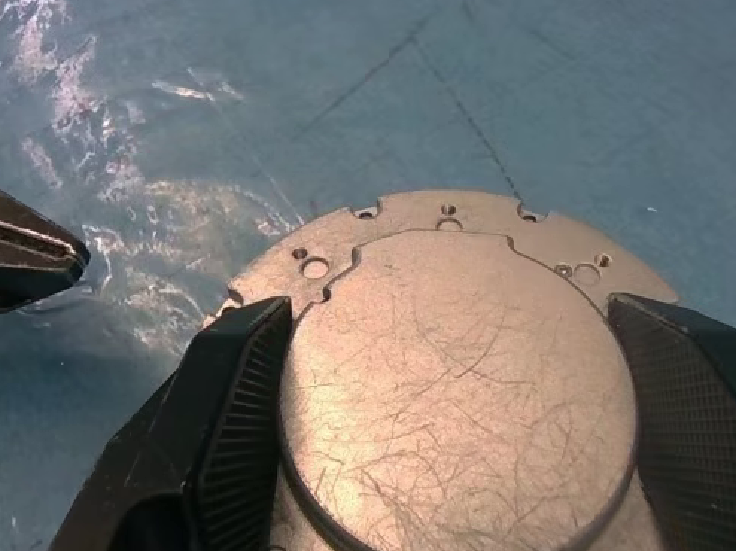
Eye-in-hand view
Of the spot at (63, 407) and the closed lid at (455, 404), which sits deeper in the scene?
the spot at (63, 407)

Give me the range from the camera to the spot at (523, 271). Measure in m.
around 0.102 metres

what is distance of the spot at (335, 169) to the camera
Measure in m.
around 0.178 metres

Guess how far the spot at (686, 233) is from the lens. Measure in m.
around 0.162 metres

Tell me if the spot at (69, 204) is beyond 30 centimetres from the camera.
nope

